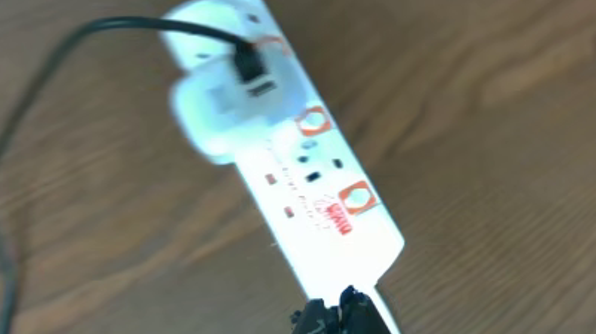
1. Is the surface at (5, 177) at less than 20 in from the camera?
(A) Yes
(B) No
A
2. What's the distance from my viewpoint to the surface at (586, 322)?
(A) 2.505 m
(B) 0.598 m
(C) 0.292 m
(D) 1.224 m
C
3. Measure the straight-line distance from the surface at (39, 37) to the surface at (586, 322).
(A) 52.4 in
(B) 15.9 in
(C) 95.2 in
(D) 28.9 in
B
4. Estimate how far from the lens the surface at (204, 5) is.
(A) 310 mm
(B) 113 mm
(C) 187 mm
A
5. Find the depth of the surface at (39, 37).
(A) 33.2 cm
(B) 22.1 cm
A
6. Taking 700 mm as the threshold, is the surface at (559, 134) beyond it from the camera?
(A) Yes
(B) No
B
